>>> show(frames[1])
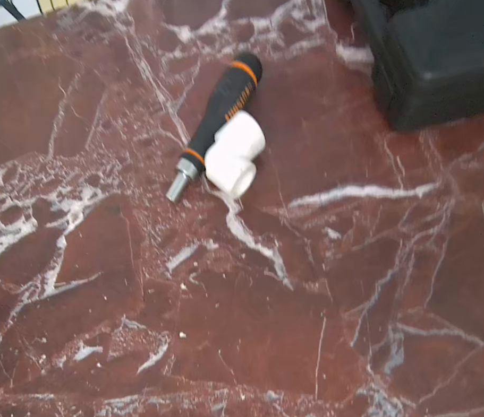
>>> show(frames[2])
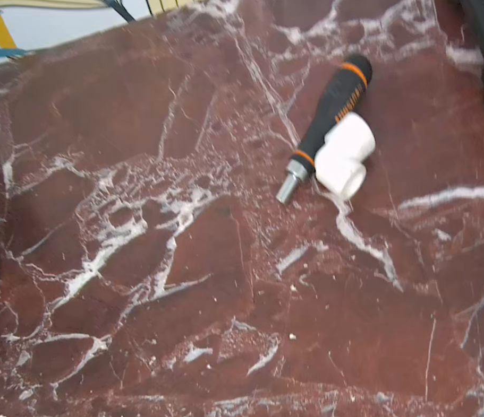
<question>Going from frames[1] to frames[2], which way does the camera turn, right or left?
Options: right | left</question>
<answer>left</answer>
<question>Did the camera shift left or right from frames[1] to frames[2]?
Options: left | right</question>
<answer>left</answer>
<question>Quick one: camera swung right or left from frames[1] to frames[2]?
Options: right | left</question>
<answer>left</answer>
